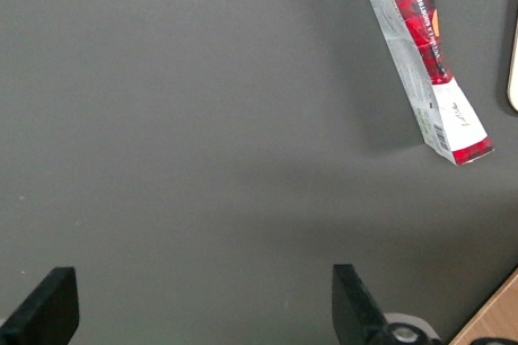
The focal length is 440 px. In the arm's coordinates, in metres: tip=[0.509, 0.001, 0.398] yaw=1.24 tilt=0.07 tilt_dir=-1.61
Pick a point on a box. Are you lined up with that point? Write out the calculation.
Box: pixel (428, 60)
Going straight down, the gripper lands at: (242, 113)
Error right in the image ~ 0.186 m
Error up in the image ~ 0.068 m
Image right, in the arm's axes = (cos(yaw), sin(yaw)) = (cos(1.24), sin(1.24)) = (0.325, 0.946)
Image up, in the arm's axes = (-sin(yaw), cos(yaw)) = (-0.946, 0.325)
Move = error right * image right + error up * image up = 0.186 * (0.325, 0.946) + 0.068 * (-0.946, 0.325) = (-0.004, 0.198) m
Target = tip + move = (0.509, 0.001) + (-0.004, 0.198) = (0.505, 0.199) m
Length of the move = sqrt((-0.004)**2 + 0.198**2) = 0.198 m
Lined up (within 0.02 m)? 0.198 >= 0.02, so no
